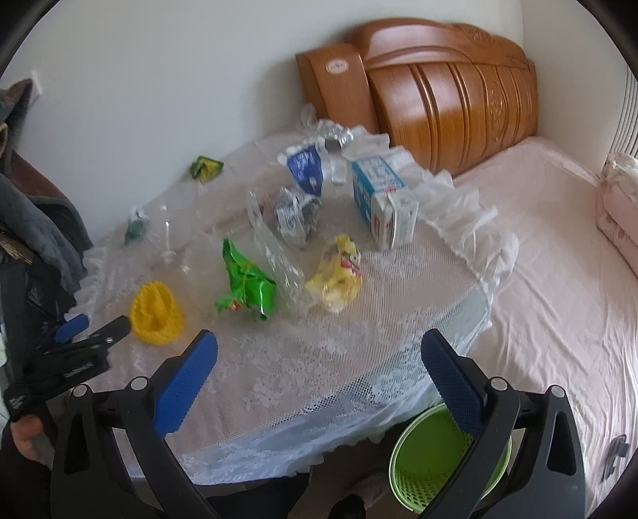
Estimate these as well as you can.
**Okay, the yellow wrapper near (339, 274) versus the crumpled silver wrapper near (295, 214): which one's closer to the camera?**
It looks like the yellow wrapper is nearer.

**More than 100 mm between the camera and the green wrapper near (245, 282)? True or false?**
true

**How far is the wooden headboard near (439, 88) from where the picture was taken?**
Around 524 mm.

